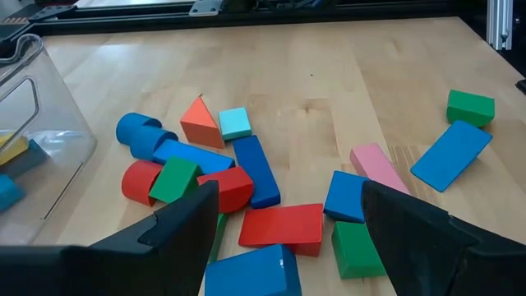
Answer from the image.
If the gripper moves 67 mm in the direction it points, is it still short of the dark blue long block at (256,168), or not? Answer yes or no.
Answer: yes
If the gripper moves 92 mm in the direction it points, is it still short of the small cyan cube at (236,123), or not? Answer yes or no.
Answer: yes
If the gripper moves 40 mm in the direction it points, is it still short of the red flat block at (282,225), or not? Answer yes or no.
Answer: yes
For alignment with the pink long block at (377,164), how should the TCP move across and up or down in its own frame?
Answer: 84 mm right, then 32 mm down
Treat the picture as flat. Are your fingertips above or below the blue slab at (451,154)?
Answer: below
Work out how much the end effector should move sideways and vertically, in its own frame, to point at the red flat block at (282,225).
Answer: 2 mm right, then 60 mm down
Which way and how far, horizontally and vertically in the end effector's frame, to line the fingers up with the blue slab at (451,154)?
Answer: 149 mm right, then 24 mm down
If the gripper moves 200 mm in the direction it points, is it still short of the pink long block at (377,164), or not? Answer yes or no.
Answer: no
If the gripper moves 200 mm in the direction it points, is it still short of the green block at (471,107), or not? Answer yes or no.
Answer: no
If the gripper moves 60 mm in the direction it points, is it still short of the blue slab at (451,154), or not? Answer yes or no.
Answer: yes
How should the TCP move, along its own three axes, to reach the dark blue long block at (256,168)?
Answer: 18 mm left, then 37 mm down, then 114 mm forward
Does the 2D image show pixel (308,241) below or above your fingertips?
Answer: below
